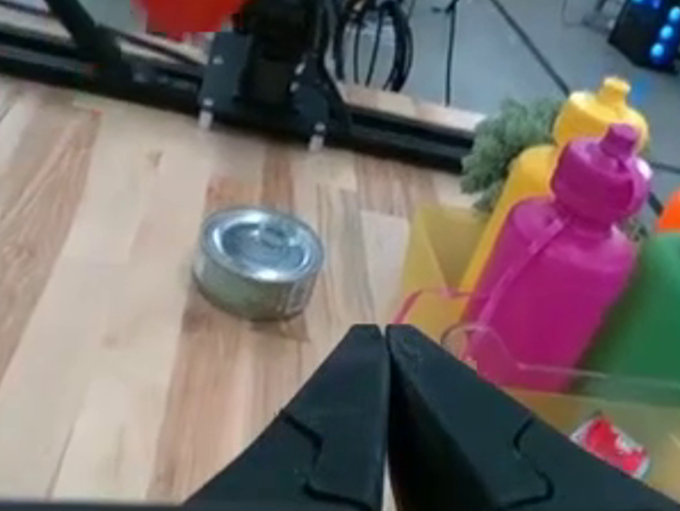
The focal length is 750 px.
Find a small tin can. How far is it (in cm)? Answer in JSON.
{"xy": [261, 258], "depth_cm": 49.0}
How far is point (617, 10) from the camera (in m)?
5.299
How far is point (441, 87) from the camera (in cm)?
344.6
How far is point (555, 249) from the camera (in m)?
0.387
